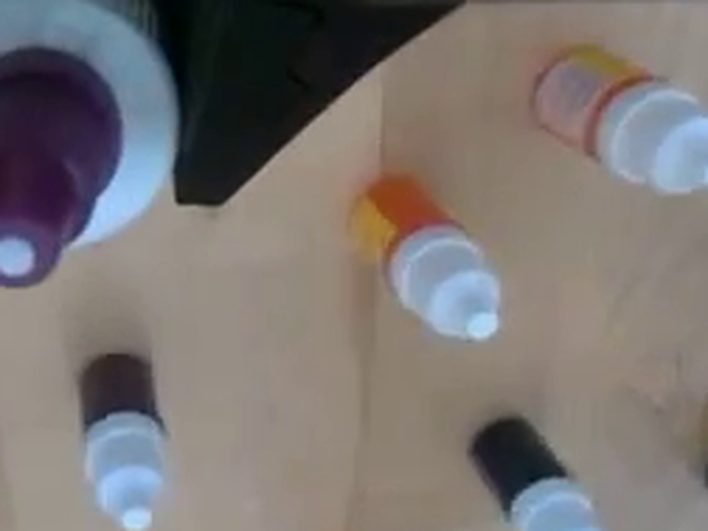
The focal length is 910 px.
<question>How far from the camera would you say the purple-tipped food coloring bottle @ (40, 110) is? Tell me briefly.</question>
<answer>That's 7.7 centimeters.</answer>
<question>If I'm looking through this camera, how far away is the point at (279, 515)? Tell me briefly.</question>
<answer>Its depth is about 24.7 centimeters.</answer>
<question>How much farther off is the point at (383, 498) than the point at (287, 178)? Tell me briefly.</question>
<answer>Around 5.1 centimeters deeper.</answer>
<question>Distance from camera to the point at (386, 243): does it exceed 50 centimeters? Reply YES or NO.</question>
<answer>NO</answer>
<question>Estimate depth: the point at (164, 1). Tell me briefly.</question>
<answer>9.2 centimeters.</answer>
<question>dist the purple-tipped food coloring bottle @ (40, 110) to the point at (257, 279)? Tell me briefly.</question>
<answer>Straight line: 13.6 centimeters.</answer>
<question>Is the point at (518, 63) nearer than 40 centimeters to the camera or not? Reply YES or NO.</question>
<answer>YES</answer>
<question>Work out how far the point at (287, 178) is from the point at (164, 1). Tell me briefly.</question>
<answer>They're about 11.1 centimeters apart.</answer>
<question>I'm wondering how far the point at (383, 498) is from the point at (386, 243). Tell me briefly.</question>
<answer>approx 9.2 centimeters</answer>
